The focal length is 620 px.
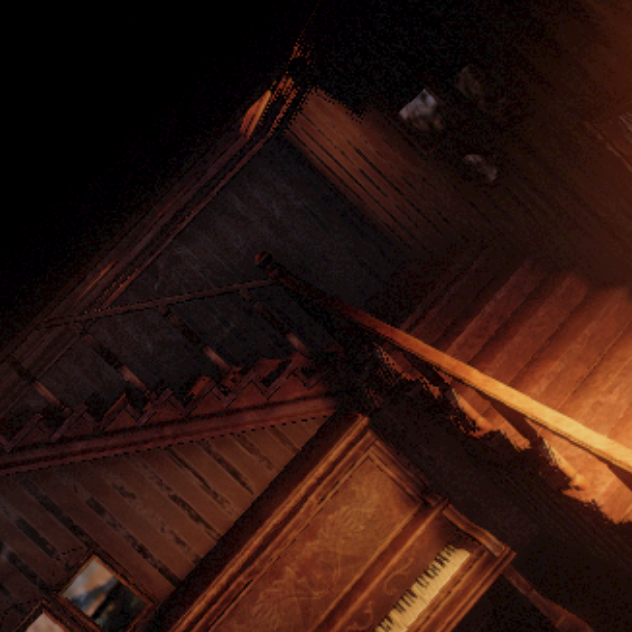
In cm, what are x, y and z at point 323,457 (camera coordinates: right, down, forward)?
(2, 96, 428)

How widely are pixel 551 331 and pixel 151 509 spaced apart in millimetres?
3079

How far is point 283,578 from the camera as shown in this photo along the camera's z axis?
4.15 metres

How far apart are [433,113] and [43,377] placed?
3999 millimetres

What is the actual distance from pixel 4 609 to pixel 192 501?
1563mm

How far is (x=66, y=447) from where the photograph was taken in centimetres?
425

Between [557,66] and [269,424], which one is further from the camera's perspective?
[269,424]

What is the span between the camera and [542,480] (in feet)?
13.2

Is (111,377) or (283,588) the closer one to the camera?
(283,588)

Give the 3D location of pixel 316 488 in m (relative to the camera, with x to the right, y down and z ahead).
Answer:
(-0.03, 1.17, 4.25)

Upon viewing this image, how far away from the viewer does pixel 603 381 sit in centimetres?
401

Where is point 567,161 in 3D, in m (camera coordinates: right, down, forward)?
(1.37, -0.87, 3.81)

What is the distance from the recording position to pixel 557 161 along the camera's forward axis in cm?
386

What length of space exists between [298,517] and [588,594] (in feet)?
6.48

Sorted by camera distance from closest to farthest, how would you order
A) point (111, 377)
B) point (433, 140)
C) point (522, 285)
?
point (433, 140) < point (522, 285) < point (111, 377)

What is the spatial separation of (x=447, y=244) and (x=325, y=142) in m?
1.38

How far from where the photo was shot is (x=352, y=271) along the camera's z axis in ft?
20.8

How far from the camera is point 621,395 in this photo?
401cm

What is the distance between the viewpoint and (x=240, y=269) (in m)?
6.03

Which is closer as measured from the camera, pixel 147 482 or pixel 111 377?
pixel 147 482

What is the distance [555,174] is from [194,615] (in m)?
3.55

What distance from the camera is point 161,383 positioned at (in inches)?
206

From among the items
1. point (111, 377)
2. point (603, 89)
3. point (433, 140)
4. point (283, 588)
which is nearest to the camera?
point (603, 89)
